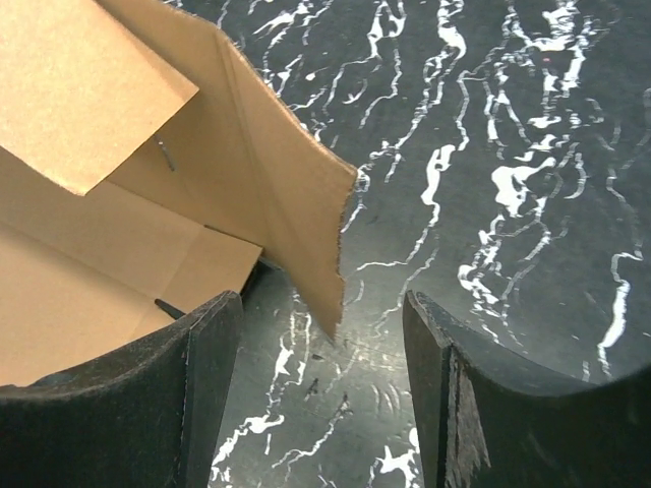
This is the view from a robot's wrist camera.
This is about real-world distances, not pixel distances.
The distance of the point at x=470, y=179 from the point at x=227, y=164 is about 0.187 meters.
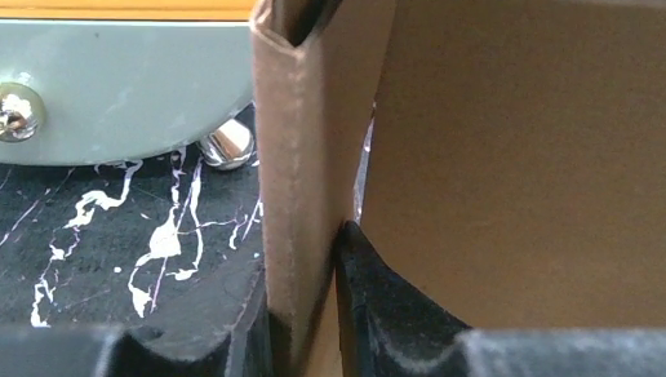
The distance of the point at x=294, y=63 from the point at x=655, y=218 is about 0.134 meters.
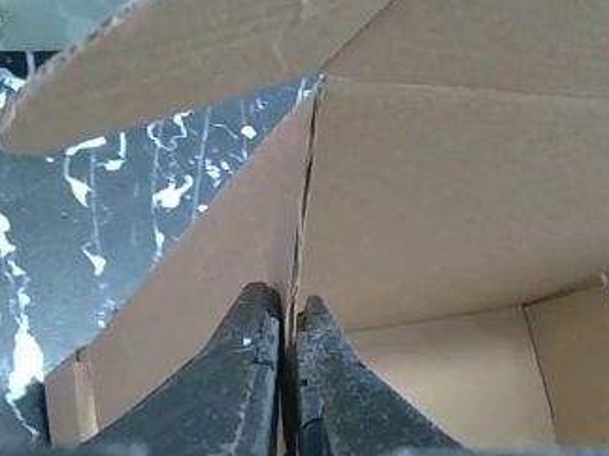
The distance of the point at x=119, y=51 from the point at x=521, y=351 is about 0.342 meters.
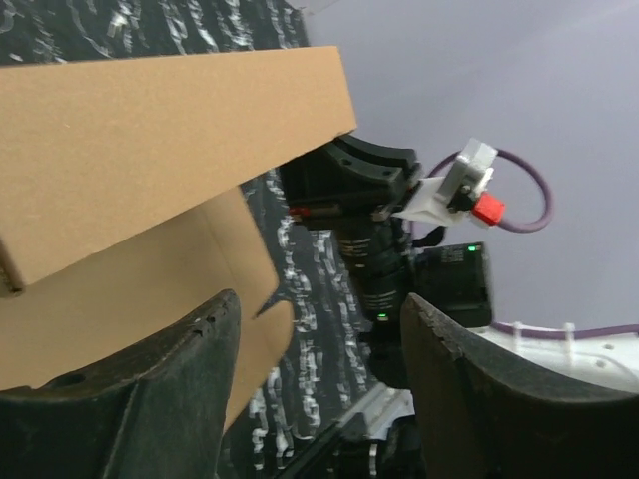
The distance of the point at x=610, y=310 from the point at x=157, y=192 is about 0.728 meters.
